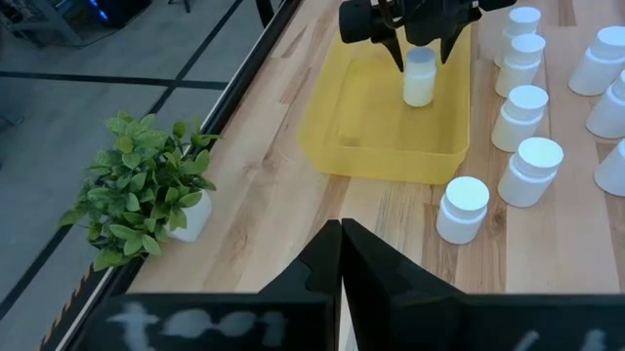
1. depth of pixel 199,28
234.5 centimetres
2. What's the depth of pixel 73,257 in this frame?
138.8 centimetres
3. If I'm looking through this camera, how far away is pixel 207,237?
39.5 centimetres
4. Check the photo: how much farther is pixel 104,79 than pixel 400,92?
174.2 centimetres
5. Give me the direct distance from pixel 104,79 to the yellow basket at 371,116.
242.9 centimetres
